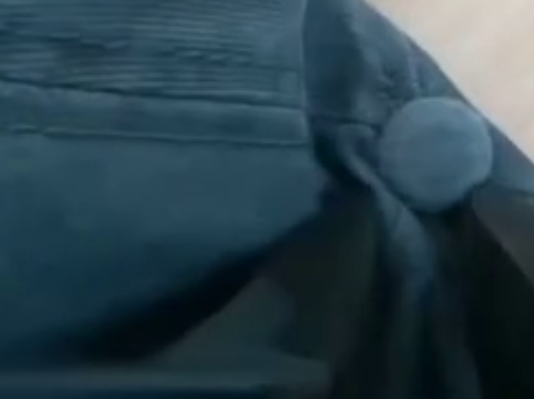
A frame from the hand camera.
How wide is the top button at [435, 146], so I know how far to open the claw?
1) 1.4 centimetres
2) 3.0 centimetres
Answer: 1
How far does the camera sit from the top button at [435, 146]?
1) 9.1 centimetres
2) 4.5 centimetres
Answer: 1
